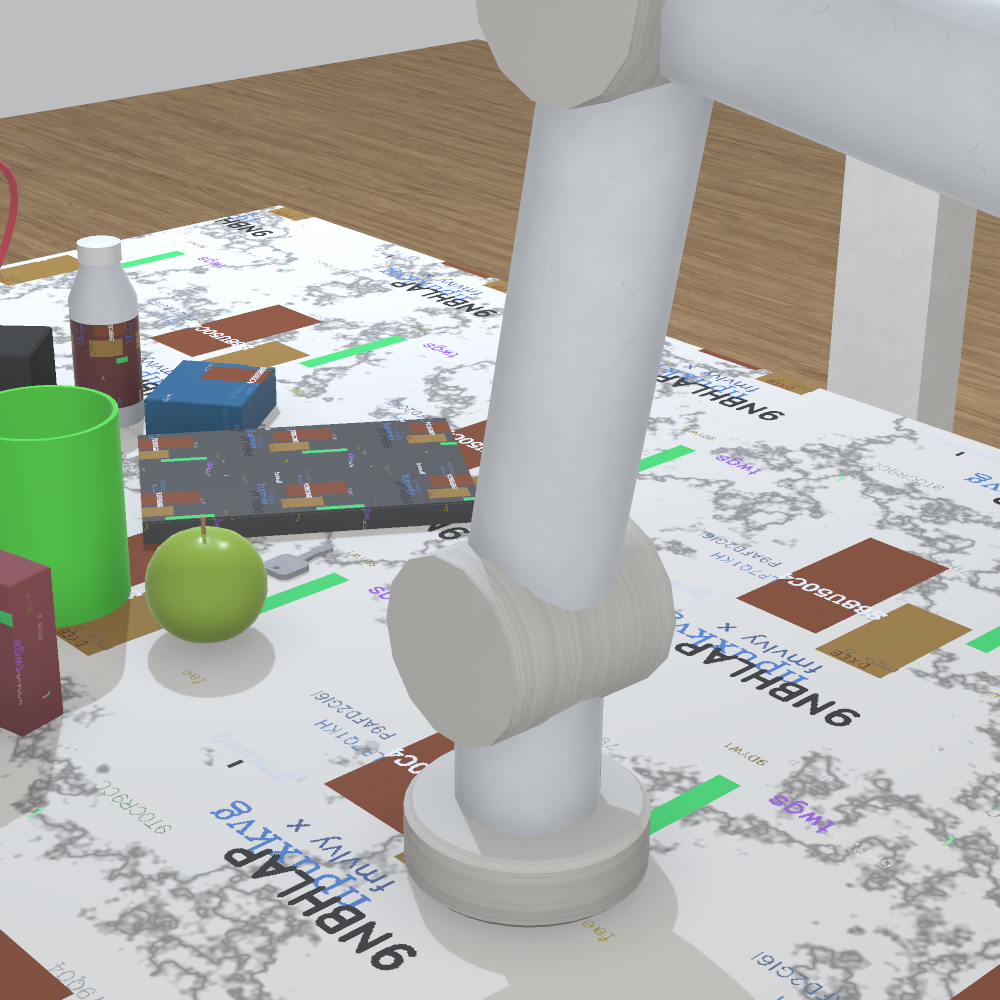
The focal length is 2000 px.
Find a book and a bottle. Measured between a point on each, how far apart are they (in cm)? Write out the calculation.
Book: at (304, 479), depth: about 130.1 cm
Bottle: at (106, 327), depth: about 138.6 cm
Offset across the image: about 18.0 cm
Depth offset = 138.6 - 130.1 = 8.5 cm
Total distance = sqrt(offset across the image^2 + depth offset^2) = sqrt(18.0^2 + 8.5^2) = 19.9 cm
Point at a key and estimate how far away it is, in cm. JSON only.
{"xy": [293, 563], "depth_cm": 121.1}
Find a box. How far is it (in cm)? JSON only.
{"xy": [211, 398], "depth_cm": 139.0}
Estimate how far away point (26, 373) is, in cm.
141.5
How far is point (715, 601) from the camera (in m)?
1.179
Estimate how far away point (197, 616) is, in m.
1.091
